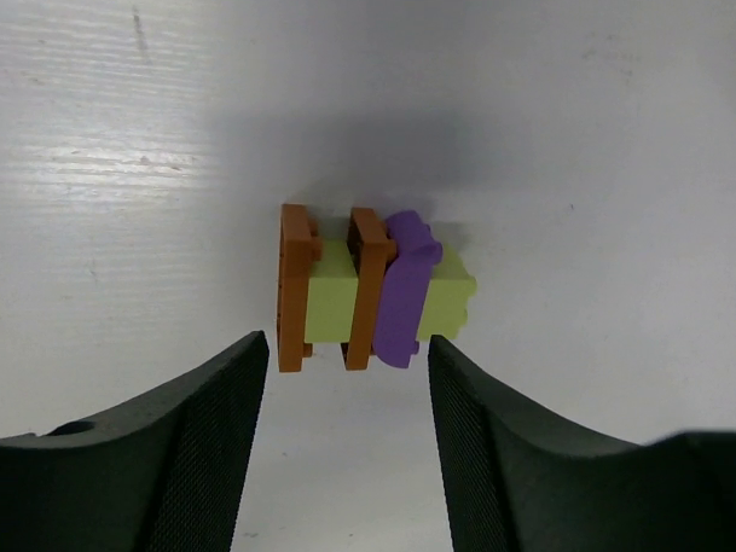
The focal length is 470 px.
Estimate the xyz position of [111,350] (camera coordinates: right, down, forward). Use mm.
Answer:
(-118, 34, 215)

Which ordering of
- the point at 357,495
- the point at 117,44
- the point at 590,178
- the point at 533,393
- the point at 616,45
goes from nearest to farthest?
the point at 117,44 < the point at 616,45 < the point at 590,178 < the point at 533,393 < the point at 357,495

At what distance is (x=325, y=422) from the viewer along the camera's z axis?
10.51 inches

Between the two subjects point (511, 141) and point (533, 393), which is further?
point (533, 393)

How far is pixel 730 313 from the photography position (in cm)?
28.4

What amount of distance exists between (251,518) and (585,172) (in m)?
0.283

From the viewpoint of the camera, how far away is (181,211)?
0.614 ft

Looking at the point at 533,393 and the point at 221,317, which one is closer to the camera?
the point at 221,317

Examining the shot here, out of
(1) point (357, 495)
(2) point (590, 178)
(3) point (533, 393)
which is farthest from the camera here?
(1) point (357, 495)

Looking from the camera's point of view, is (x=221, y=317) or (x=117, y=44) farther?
(x=221, y=317)

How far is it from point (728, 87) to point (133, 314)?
0.277 meters

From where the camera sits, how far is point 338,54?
168 mm

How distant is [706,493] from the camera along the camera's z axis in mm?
32

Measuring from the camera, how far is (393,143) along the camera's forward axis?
189 millimetres

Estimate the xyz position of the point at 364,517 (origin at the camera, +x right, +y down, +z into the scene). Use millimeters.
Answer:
(-2, 169, 326)

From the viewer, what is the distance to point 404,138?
0.189 metres

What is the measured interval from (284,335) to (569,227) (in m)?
0.144

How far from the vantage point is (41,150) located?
165mm

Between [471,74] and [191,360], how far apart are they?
17.7 centimetres

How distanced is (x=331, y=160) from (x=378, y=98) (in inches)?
1.15

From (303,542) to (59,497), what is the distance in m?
0.322

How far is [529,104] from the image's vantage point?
191mm

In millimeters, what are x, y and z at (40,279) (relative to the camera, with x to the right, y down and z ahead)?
(-134, 1, 190)
